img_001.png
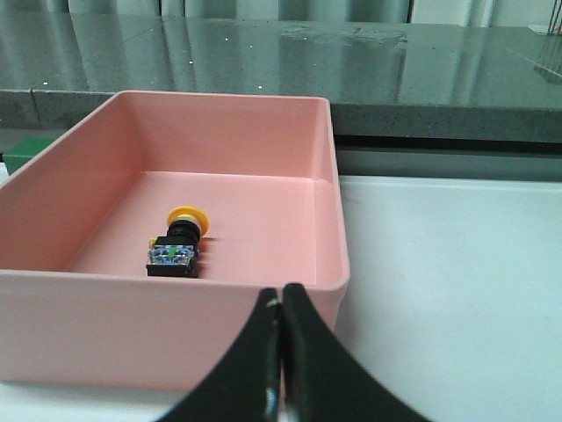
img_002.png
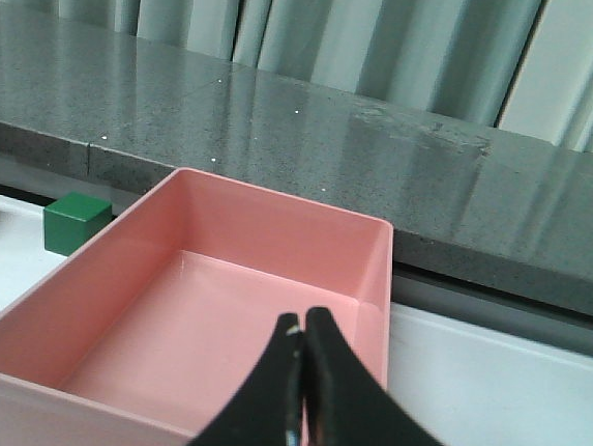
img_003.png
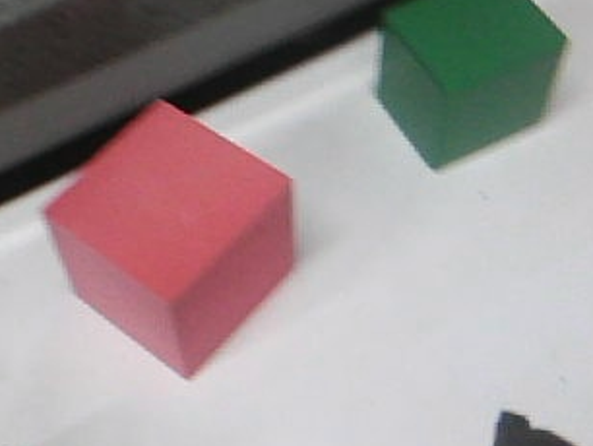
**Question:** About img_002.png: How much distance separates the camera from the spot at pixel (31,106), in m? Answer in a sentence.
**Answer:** I'd estimate 0.633m.

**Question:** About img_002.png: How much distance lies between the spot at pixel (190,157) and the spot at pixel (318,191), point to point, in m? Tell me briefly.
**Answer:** Best guess: 0.156m.

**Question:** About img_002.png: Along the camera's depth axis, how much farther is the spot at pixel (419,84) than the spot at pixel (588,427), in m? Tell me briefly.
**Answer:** Looks like 0.523m.

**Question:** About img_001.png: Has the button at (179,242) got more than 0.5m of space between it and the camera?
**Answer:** no

